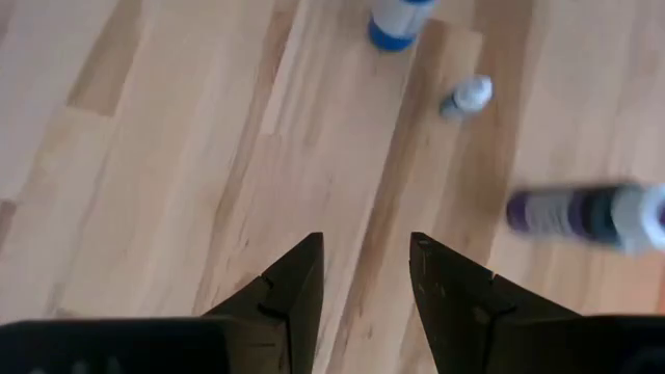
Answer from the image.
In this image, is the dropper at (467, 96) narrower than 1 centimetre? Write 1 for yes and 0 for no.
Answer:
0
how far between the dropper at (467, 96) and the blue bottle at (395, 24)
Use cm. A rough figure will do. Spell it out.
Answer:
Six centimetres
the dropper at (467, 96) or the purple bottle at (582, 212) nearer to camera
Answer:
The purple bottle
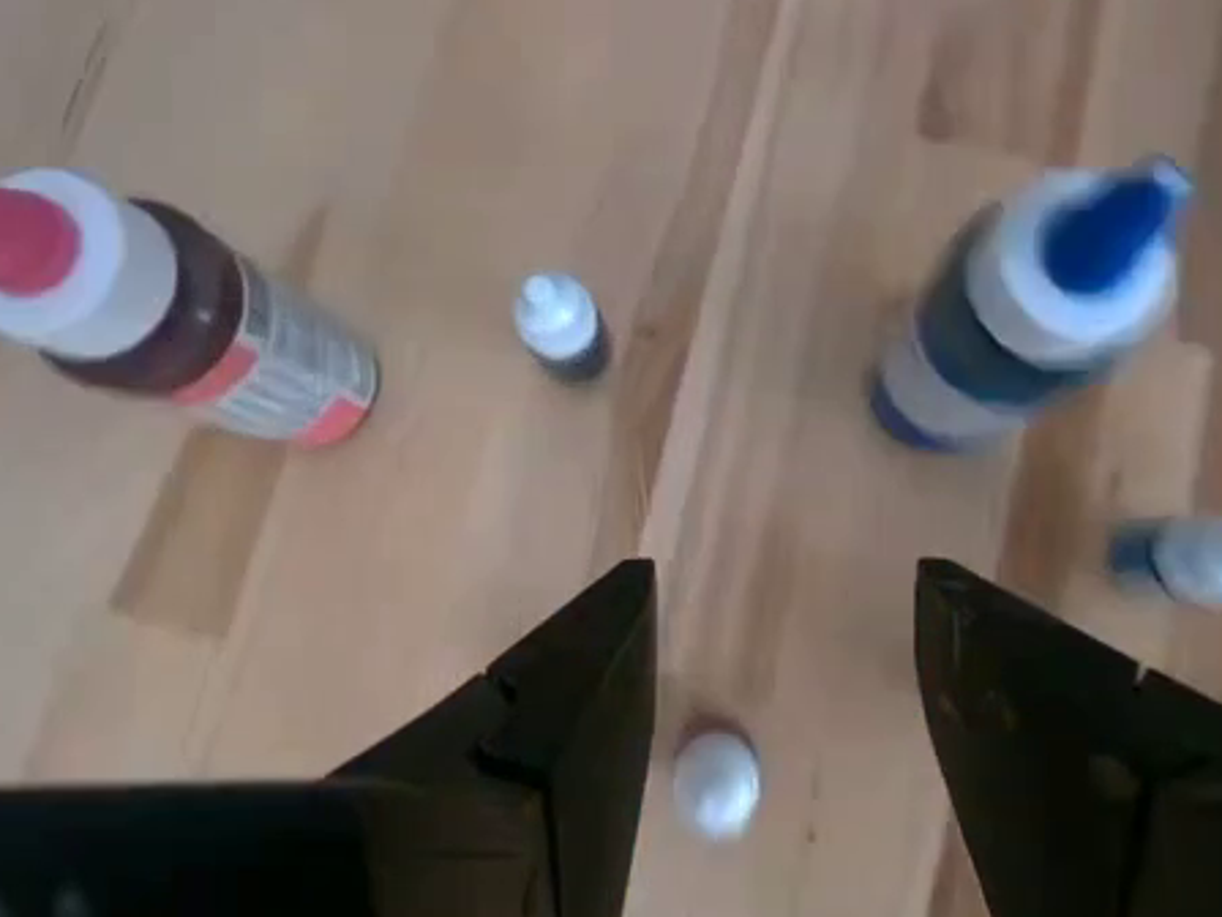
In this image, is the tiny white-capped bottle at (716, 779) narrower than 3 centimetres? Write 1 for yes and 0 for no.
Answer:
1
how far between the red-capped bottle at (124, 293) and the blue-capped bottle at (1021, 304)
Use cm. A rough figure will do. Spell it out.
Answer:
Fourteen centimetres
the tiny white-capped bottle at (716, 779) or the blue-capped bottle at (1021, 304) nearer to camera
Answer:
The blue-capped bottle
